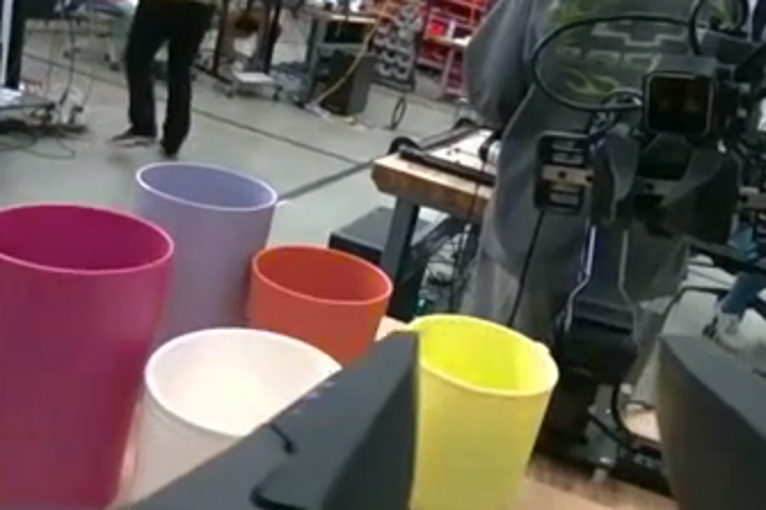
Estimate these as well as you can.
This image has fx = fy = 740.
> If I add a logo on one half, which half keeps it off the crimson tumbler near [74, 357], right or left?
right
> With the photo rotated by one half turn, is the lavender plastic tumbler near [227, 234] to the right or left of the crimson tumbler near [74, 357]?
left
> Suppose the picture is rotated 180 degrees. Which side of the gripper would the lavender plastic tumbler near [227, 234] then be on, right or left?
right
